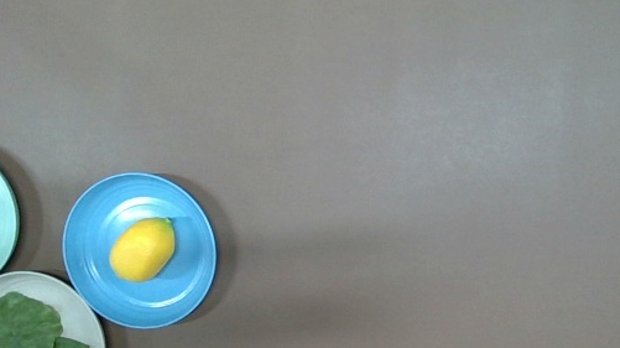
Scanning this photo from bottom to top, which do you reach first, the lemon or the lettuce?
The lettuce.

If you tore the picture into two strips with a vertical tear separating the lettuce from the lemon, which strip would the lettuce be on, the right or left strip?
Left.

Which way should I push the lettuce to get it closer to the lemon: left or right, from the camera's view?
Right.

